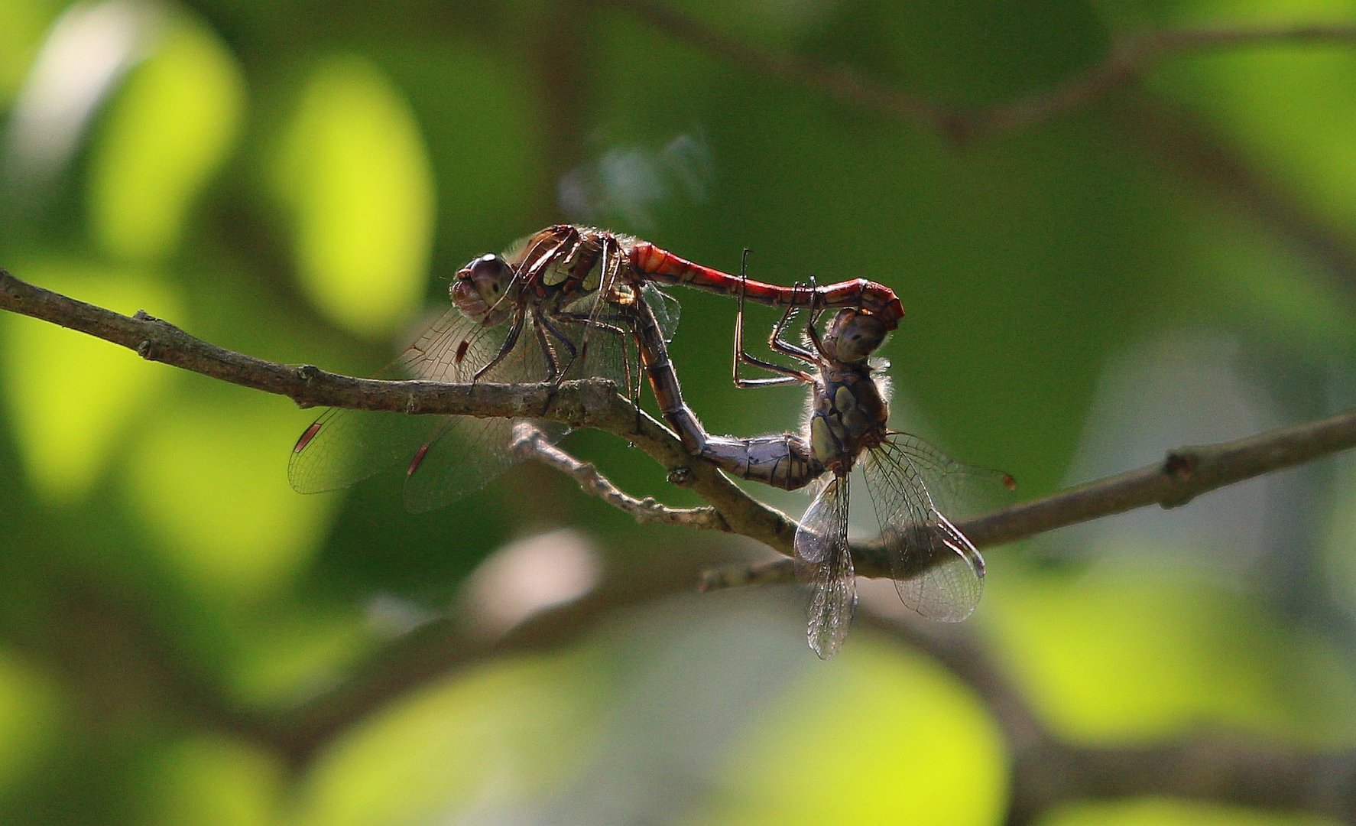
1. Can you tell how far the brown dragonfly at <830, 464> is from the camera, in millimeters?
128 mm.
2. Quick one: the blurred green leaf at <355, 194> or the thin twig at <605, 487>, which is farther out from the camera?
The blurred green leaf.
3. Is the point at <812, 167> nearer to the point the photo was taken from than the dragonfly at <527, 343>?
Nope.
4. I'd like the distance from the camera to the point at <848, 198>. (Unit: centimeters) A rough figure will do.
24 cm.
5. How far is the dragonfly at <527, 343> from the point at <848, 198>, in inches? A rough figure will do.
5 in.
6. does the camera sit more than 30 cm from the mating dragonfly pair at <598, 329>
Nope.
